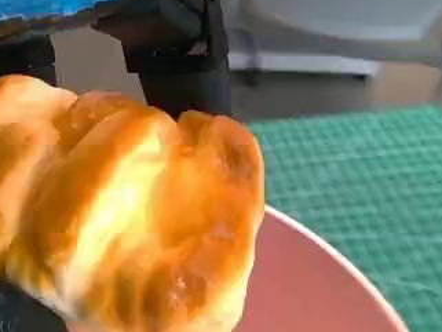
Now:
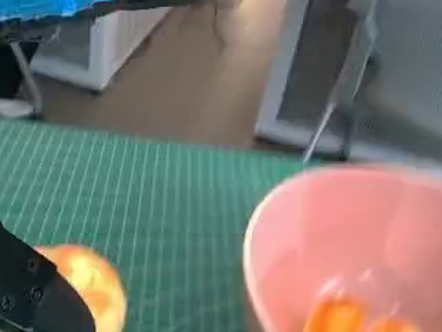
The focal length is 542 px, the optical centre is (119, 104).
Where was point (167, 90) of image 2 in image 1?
[58, 42]
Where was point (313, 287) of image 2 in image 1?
out of view
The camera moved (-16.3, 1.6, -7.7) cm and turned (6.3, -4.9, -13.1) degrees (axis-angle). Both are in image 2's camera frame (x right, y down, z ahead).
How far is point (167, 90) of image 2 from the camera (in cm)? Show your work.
Match in image 1: (58, 42)
Lens distortion: small
Without the rotation = (58, 42) rotated by (-6.3, 4.9, 13.1) degrees = (113, 95)
Parallax in x = 113 - 167 = -54 px
Pixels from centre = 113 - 119 = -6 px
Depth = (focal length * move right - pixels from centre * move ahead) / parallax = (542 * (-16.3) - (-6) * (-7.7)) / (-54) = (-8834.6 - 46.2) / (-54) = -8880.8 / (-54) = 164.5 cm
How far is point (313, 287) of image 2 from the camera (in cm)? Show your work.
Match in image 1: out of view, so can't triangulate
Depth by eye ~ 33.3 cm
